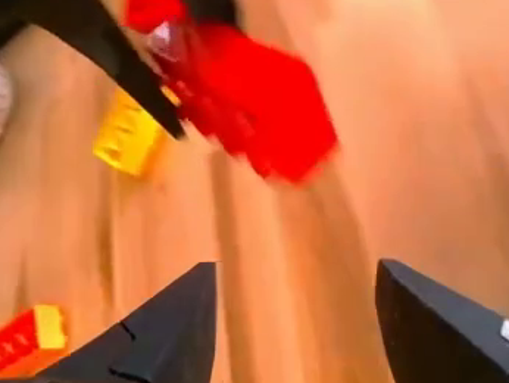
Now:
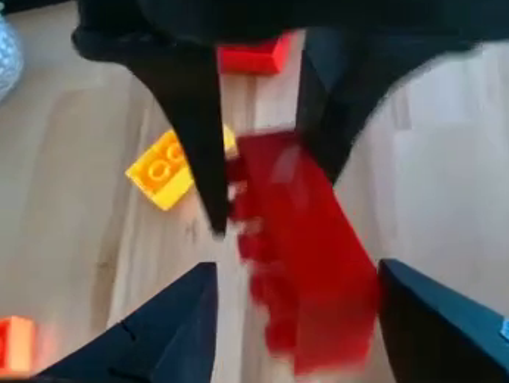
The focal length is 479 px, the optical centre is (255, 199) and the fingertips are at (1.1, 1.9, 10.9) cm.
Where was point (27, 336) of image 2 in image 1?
[54, 319]
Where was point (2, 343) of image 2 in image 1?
[34, 330]
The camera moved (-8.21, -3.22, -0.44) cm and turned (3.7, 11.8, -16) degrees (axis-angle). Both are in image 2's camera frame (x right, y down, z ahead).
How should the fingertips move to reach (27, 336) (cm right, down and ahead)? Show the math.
Match in image 1: (54, 319)
Lens distortion: small
Without the rotation = (54, 319) rotated by (-3.7, -11.8, 16) degrees = (-114, 285)
Shift in x = -114 - 27 = -141 px
Pixels from centre = -114 - 255 = -369 px
Depth = (focal length * move right - pixels from centre * move ahead) / shift = (479 * (-8.21) - (-369) * (-0.44)) / (-141) = (-3932.59 - 162.36) / (-141) = -4094.95 / (-141) = 29.0 cm
Right of the camera ≈ -14.0 cm
Down from the camera ≈ 8.4 cm
From the fingertips = (right, down, depth) - fingertips = (-14.0, 8.4, 29.0) - (1.1, 1.9, 10.9) = (-15.1, 6.5, 18.1) cm
Is that point where the fingertips would close? no
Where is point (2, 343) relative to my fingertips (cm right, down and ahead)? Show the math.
Match in image 1: (34, 330)
Lens distortion: small
Without the rotation = (34, 330) rotated by (-3.7, -11.8, 16) degrees = (-143, 292)
Shift in x = -143 - 2 = -145 px
Pixels from centre = -143 - 255 = -398 px
Depth = (focal length * move right - pixels from centre * move ahead) / shift = (479 * (-8.21) - (-398) * (-0.44)) / (-145) = (-3932.59 - 175.12) / (-145) = -4107.71 / (-145) = 28.3 cm
Right of the camera ≈ -15.1 cm
Down from the camera ≈ 8.6 cm
From the fingertips = (right, down, depth) - fingertips = (-15.1, 8.6, 28.3) - (1.1, 1.9, 10.9) = (-16.2, 6.7, 17.4) cm
Is that point where the fingertips would close? no
